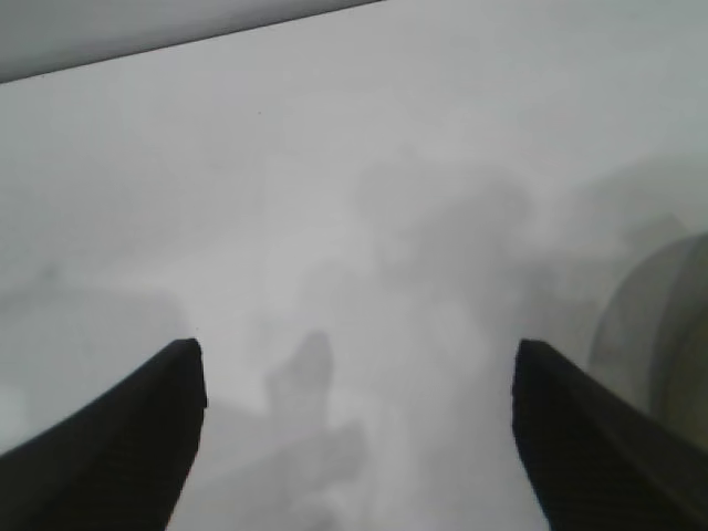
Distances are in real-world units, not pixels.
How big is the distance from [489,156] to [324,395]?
16.0 cm

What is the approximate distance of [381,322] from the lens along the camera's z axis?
27.9cm

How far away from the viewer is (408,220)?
296 millimetres

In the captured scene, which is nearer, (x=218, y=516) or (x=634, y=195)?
(x=218, y=516)

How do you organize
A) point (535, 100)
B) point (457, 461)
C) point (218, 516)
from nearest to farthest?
1. point (218, 516)
2. point (457, 461)
3. point (535, 100)

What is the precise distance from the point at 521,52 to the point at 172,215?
0.741ft

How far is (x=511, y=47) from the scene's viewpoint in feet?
1.13

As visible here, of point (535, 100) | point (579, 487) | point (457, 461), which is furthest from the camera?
point (535, 100)

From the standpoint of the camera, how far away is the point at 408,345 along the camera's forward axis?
0.918 ft

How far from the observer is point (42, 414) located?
229 millimetres

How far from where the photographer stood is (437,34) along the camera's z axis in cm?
33.1

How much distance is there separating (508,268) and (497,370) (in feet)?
0.18

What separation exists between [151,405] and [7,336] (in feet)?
0.57

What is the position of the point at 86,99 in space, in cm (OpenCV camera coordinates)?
(-12.6, -7.0, 26.3)

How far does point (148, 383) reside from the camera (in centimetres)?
9.8

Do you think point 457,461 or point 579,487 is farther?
point 457,461

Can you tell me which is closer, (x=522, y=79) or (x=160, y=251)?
(x=160, y=251)

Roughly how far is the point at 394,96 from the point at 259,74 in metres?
0.07

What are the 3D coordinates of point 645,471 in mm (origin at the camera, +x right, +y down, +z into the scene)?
(37, 29, 75)

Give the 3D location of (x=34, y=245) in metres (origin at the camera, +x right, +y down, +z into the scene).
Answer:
(-0.138, -0.002, 0.243)

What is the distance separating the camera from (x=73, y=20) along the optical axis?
0.25 metres

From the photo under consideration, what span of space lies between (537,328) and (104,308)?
0.692 feet

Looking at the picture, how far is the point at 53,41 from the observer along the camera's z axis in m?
0.26
